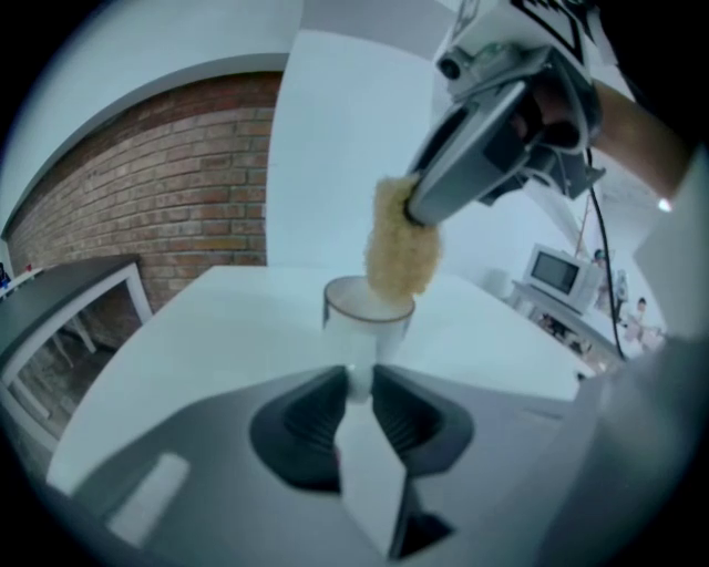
(1) Can you see the scrubber? True or false?
Solution: True
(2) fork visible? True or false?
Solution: False
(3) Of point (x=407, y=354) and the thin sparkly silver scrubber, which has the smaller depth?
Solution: I can't spot any thin sparkly silver scrubber.
